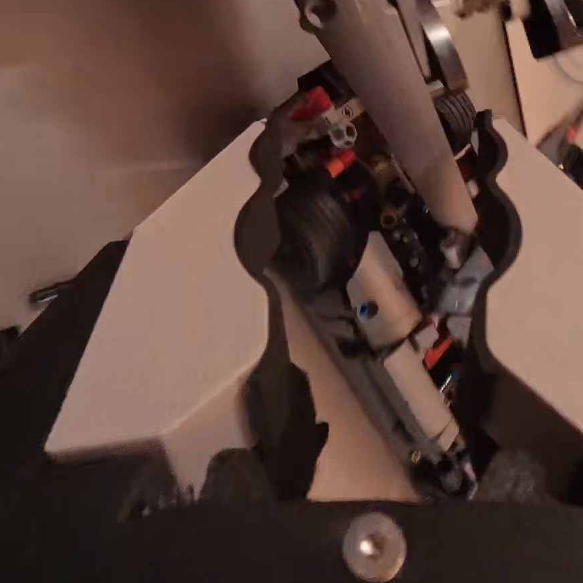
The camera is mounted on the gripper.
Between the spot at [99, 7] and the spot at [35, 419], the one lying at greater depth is the spot at [99, 7].
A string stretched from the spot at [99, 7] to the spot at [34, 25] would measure 24 mm.
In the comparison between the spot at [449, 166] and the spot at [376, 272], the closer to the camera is the spot at [449, 166].
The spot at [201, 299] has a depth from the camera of 85 mm.
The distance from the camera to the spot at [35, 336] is 84 mm.
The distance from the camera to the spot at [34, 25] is 195 mm.
